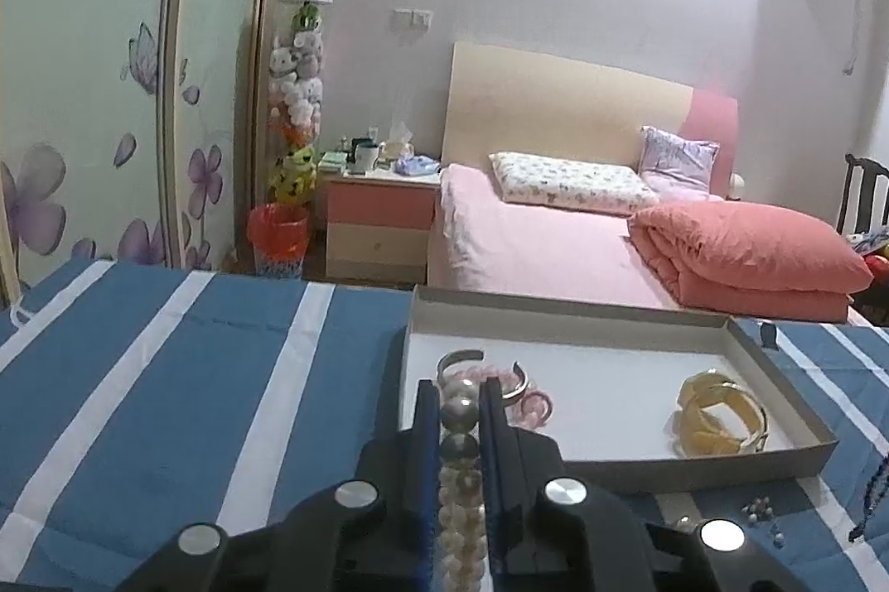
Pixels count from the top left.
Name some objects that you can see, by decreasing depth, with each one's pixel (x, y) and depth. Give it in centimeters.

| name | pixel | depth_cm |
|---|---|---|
| white patterned pillow | [688, 163] | 218.5 |
| wooden nightstand | [379, 222] | 202.8 |
| white patterned pillow | [522, 178] | 190.9 |
| red trash bin | [278, 235] | 190.0 |
| pink folded quilt | [748, 259] | 120.9 |
| white tray | [612, 377] | 41.4 |
| yellow bracelet | [698, 432] | 32.6 |

